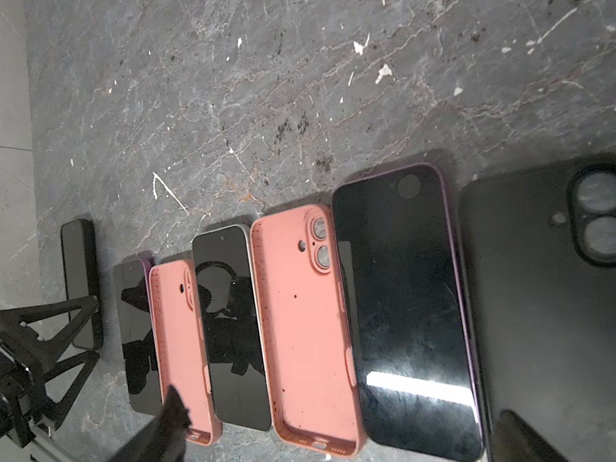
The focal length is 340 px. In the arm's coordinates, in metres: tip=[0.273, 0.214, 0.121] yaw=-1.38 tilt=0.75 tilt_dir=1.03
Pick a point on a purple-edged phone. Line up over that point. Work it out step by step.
Purple-edged phone: pixel (410, 344)
Where the gripper would land: (449, 331)
Offset right in the image ≈ -0.022 m
Offset up in the image ≈ -0.011 m
Image right, in the arm's axes = (cos(yaw), sin(yaw)) = (cos(-1.38), sin(-1.38)) = (0.190, -0.982)
Image up, in the arm's axes = (-sin(yaw), cos(yaw)) = (0.982, 0.190)
Move = offset right × image right + offset up × image up = -0.022 × (0.190, -0.982) + (-0.011) × (0.982, 0.190) = (-0.015, 0.020) m
New position = tip + move = (0.273, 0.214) + (-0.015, 0.020) = (0.258, 0.234) m
Length of the move = √((-0.015)² + 0.020²) = 0.025 m
Lined up before moving (within 0.02 m)? 0.025 ≥ 0.02, so no
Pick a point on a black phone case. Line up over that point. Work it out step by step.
Black phone case: pixel (571, 320)
Where the gripper would land: (449, 331)
Offset right in the image ≈ 0.054 m
Offset up in the image ≈ 0.012 m
Image right, in the arm's axes = (cos(yaw), sin(yaw)) = (cos(-1.38), sin(-1.38)) = (0.190, -0.982)
Image up, in the arm's axes = (-sin(yaw), cos(yaw)) = (0.982, 0.190)
Move = offset right × image right + offset up × image up = 0.054 × (0.190, -0.982) + 0.012 × (0.982, 0.190) = (0.022, -0.051) m
New position = tip + move = (0.273, 0.214) + (0.022, -0.051) = (0.295, 0.163) m
Length of the move = √(0.022² + (-0.051)²) = 0.056 m
Lined up before moving (within 0.02 m)? 0.056 ≥ 0.02, so no
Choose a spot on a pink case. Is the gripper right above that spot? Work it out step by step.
Pink case: pixel (297, 288)
Where the gripper would land: (449, 331)
Offset right in the image ≈ -0.105 m
Offset up in the image ≈ 0.012 m
Image right, in the arm's axes = (cos(yaw), sin(yaw)) = (cos(-1.38), sin(-1.38)) = (0.190, -0.982)
Image up, in the arm's axes = (-sin(yaw), cos(yaw)) = (0.982, 0.190)
Move = offset right × image right + offset up × image up = -0.105 × (0.190, -0.982) + 0.012 × (0.982, 0.190) = (-0.008, 0.105) m
New position = tip + move = (0.273, 0.214) + (-0.008, 0.105) = (0.265, 0.319) m
Length of the move = √((-0.008)² + 0.105²) = 0.105 m
Lined up (within 0.02 m)? 0.105 ≥ 0.02, so no
